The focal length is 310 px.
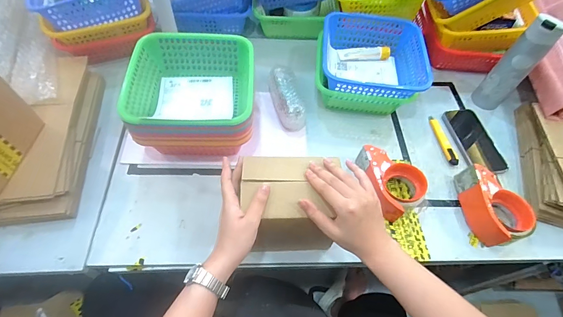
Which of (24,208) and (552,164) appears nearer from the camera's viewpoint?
(24,208)

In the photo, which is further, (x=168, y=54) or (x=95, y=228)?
(x=168, y=54)

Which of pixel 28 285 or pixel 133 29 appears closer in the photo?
pixel 133 29

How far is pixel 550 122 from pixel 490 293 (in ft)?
3.093

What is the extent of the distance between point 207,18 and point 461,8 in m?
0.593

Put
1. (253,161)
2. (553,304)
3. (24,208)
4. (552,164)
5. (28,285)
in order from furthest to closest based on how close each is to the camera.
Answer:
(553,304) > (28,285) > (552,164) > (24,208) > (253,161)

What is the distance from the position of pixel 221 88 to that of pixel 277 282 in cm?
40.6

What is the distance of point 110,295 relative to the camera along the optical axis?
581 mm

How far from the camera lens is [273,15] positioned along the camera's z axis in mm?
846

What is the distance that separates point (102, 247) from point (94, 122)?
277 mm

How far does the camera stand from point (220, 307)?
1.930 ft

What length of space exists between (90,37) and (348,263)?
716 millimetres

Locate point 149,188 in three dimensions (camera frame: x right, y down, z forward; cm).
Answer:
(-25.3, 5.7, 60.1)

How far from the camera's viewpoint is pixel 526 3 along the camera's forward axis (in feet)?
2.256

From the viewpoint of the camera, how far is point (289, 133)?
684 mm

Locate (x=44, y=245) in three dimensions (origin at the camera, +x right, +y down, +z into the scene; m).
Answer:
(-0.405, 0.148, 0.533)

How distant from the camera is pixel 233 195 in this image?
16.89 inches

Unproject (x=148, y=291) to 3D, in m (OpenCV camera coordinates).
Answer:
(-0.254, 0.253, 0.596)

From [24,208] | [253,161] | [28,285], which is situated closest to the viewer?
[253,161]

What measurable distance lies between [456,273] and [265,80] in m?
0.840

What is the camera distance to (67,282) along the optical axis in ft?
3.639

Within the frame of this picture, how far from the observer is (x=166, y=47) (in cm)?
63.4

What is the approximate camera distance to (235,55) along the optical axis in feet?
2.139
